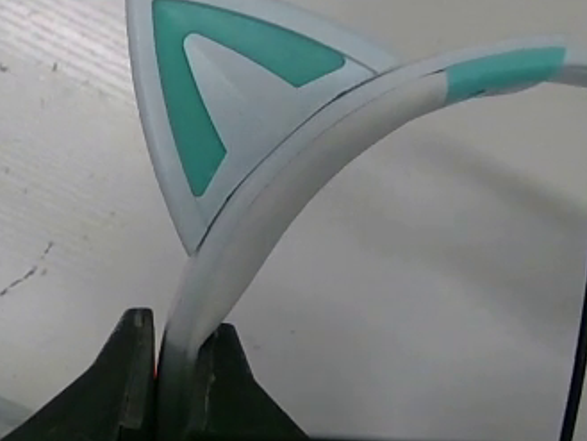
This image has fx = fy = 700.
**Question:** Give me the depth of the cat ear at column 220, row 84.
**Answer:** Close to 11.6 cm.

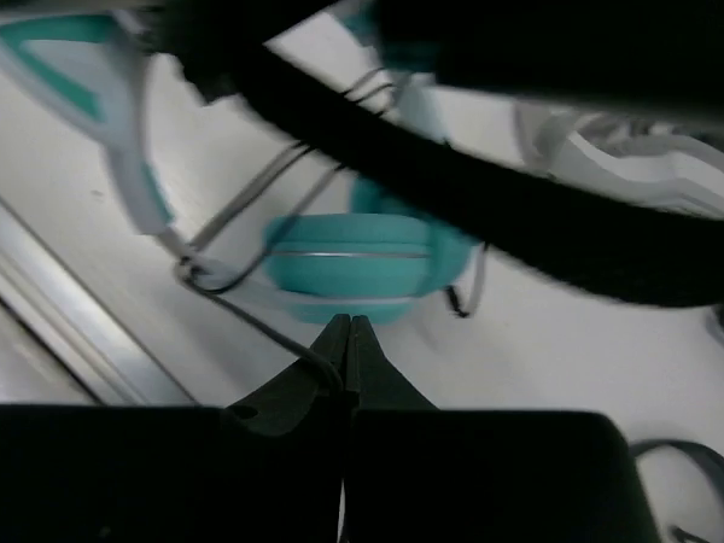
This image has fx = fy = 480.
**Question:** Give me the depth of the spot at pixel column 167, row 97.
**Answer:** Close to 34.4 cm.

